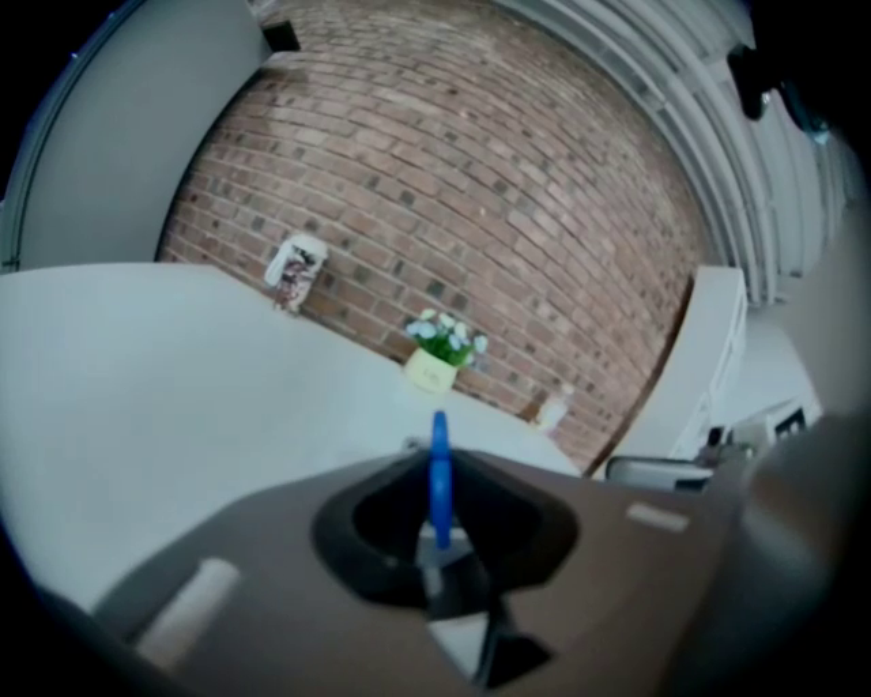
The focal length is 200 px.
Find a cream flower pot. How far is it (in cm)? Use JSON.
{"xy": [428, 370], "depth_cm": 46.6}
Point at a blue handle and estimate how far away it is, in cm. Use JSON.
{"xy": [440, 451], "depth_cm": 10.3}
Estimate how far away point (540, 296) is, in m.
0.572
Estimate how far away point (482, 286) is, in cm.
54.2
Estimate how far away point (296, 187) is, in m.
0.399
